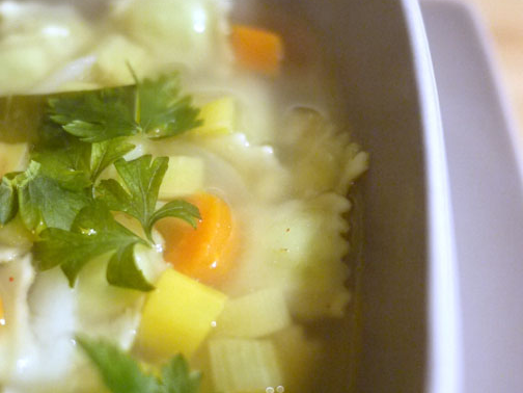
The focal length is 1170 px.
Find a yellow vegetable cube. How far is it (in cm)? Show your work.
Position in the image: (179, 315)
Opposite edges: (149, 352), (203, 285)
Size in pixels = √((203 - 149)² + (352 - 285)²) = 86 px
Physical size ≈ 1.6 cm
Distance = focal length · physical size / size in pixels = 1170 · 1.6 / 86 = 21.8 cm
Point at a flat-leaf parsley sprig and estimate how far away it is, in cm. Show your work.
Position in the image: (83, 184)
Opposite edges: (50, 267), (160, 76)
Size in pixels = √((160 - 50)² + (267 - 76)²) = 220 px
Physical size ≈ 4.2 cm
Distance = focal length · physical size / size in pixels = 1170 · 4.2 / 220 = 22.3 cm
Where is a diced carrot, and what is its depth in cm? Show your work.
Position in the image: (202, 240)
Opposite edges: (192, 278), (215, 194)
Size in pixels = √((215 - 192)² + (278 - 194)²) = 87 px
Physical size ≈ 1.7 cm
Distance = focal length · physical size / size in pixels = 1170 · 1.7 / 87 = 22.9 cm
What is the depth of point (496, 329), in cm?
22.6
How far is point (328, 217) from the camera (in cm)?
23.3
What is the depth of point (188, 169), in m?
0.241
